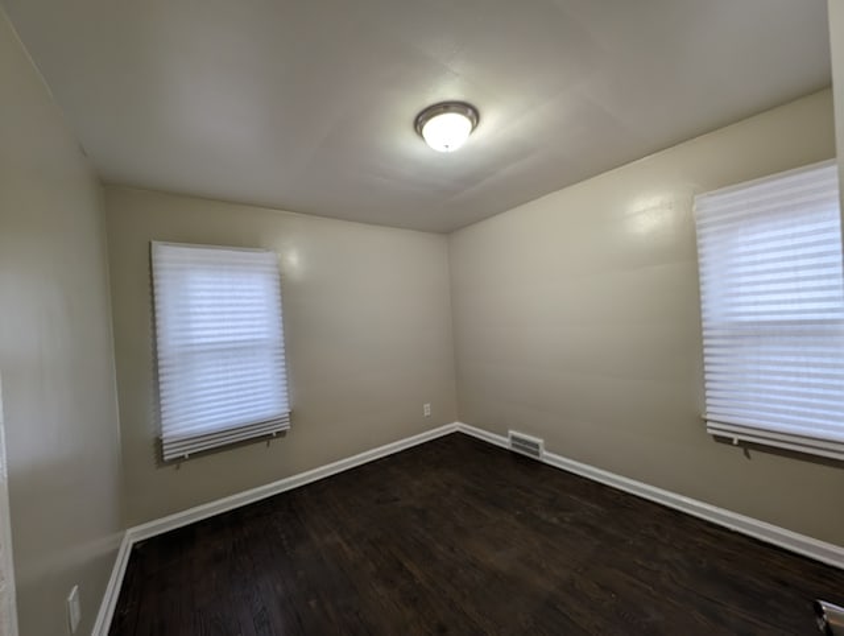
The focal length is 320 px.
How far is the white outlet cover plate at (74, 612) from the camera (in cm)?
125.2
